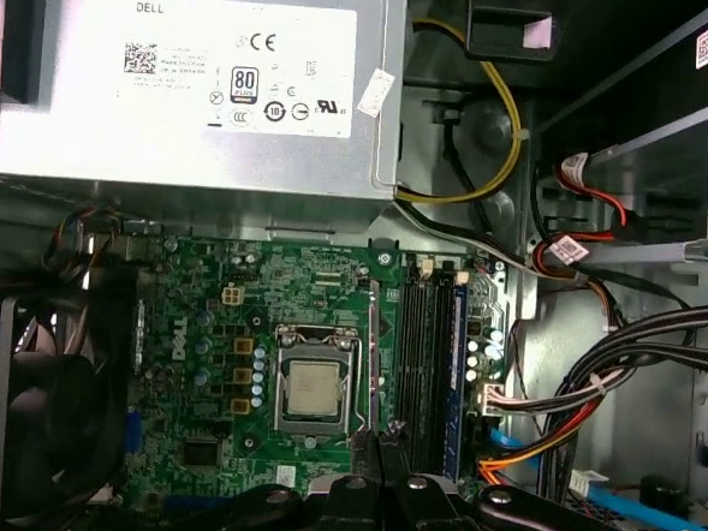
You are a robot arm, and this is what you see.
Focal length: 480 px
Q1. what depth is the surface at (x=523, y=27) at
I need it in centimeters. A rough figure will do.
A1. 17

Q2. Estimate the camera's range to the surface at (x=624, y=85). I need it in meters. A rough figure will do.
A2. 0.22

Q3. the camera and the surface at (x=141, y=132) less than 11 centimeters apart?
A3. No

